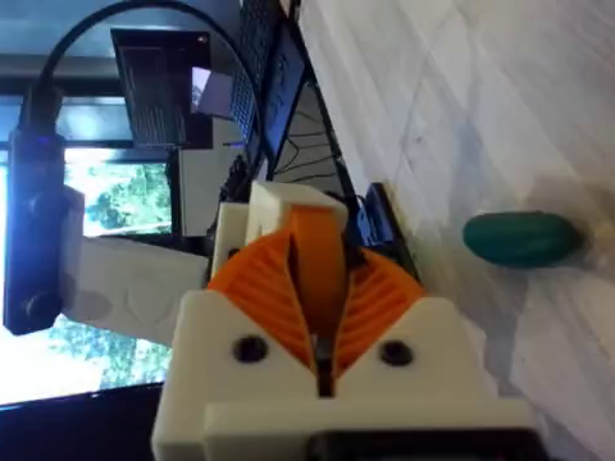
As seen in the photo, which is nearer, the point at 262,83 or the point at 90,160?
the point at 262,83

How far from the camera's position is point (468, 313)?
35.7cm

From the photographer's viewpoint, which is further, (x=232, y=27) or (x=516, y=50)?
(x=232, y=27)

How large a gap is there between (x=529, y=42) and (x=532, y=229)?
4.53 inches

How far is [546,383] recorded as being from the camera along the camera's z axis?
281 mm

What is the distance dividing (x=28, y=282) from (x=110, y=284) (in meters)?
0.044

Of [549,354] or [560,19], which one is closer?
[560,19]

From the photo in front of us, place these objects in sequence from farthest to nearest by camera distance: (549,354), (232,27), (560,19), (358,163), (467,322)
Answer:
(232,27) → (358,163) → (467,322) → (549,354) → (560,19)

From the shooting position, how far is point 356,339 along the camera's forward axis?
5.93 inches

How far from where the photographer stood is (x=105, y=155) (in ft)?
11.457

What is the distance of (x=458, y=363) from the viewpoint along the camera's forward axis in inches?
5.32

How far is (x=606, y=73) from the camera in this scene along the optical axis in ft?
0.740

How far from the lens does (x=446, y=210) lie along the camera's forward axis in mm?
377

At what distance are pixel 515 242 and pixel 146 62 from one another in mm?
1845

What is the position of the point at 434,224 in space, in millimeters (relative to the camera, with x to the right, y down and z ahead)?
(108, -5, 396)

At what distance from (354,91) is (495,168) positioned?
0.940 feet

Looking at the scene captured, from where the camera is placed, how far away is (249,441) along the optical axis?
10.7 cm

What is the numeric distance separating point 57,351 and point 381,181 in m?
3.098

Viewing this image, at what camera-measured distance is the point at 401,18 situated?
0.430 meters

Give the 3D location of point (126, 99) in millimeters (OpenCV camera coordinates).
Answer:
(-732, -532, 1899)

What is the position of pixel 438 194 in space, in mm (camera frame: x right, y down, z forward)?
(109, -30, 386)

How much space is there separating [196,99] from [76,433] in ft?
4.193

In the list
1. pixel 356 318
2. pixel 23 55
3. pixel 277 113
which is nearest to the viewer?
pixel 356 318
